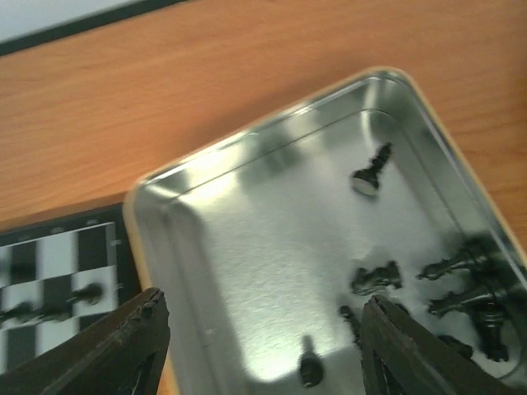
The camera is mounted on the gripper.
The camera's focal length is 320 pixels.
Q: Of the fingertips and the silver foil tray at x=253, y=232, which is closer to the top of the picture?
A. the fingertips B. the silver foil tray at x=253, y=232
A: B. the silver foil tray at x=253, y=232
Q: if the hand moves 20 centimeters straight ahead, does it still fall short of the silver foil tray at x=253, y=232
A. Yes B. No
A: B. No
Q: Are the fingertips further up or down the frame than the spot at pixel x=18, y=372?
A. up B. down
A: A. up
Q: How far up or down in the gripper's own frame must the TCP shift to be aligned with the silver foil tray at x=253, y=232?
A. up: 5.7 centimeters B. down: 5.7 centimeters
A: B. down: 5.7 centimeters
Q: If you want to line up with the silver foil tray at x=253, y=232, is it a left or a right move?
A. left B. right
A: A. left
